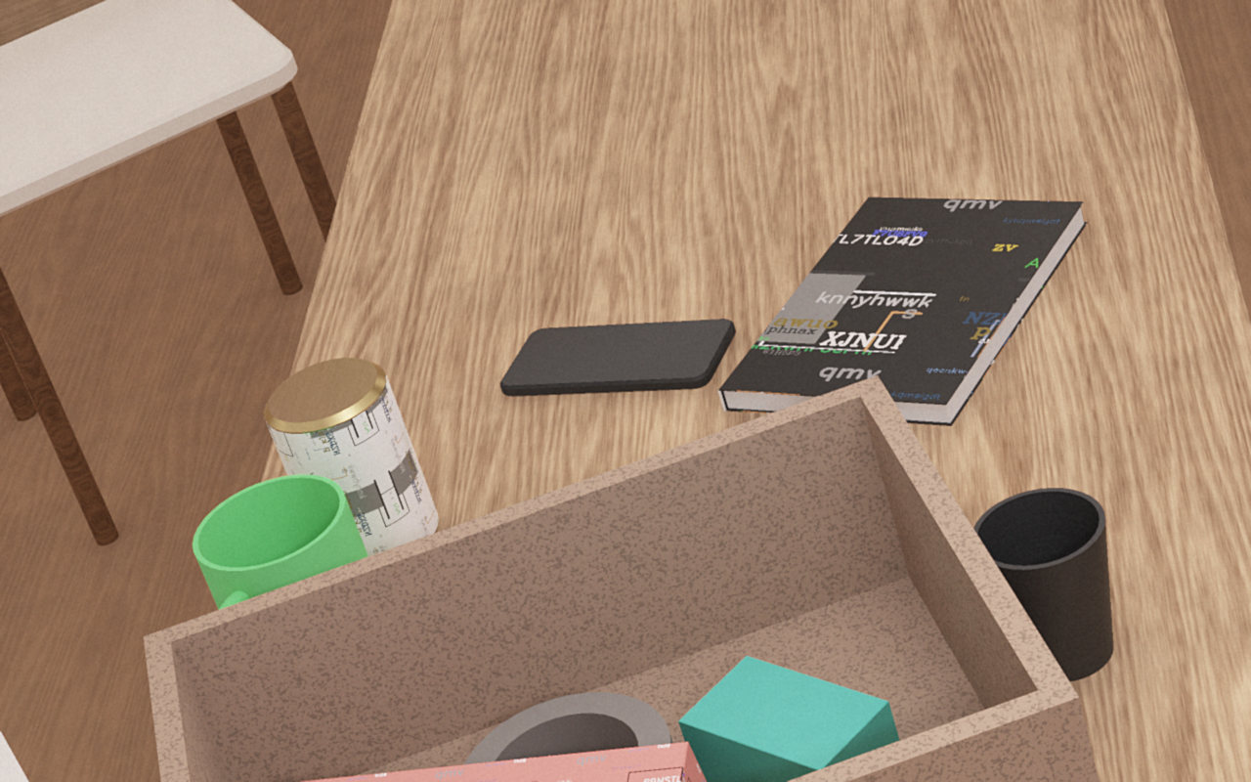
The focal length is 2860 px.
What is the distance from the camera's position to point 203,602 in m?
3.171

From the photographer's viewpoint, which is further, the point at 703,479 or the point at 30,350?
the point at 30,350

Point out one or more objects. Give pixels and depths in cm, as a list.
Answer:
- book (909, 304): 173.5 cm
- phone (619, 358): 179.0 cm

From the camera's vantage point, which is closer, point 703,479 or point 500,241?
point 703,479

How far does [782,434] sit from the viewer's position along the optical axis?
4.815ft

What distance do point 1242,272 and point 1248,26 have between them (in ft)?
1.959

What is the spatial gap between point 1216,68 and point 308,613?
2362 mm

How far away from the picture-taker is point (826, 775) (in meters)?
1.222

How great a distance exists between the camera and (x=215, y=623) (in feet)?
4.761

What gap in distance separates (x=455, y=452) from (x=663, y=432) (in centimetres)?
13.6

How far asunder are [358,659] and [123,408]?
2187 millimetres

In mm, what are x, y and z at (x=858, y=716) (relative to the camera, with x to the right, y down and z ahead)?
(112, 156, 1372)

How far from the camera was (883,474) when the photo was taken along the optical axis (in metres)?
1.486

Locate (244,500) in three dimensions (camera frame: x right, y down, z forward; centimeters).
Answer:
(-21.3, 6.2, 160.0)

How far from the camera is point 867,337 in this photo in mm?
1716

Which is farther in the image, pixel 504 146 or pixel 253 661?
pixel 504 146

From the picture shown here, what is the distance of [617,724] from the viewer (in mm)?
1414

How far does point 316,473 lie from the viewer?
1634 millimetres
